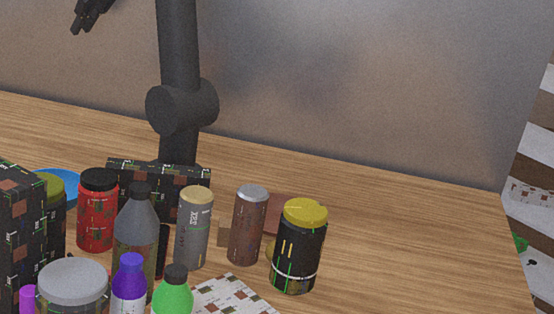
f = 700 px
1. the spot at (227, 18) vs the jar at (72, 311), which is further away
the spot at (227, 18)
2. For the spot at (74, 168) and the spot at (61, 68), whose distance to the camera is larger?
the spot at (61, 68)
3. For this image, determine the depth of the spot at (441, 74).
about 1.48 meters
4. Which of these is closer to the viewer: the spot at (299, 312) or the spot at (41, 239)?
the spot at (41, 239)
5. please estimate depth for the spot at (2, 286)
about 0.91 meters
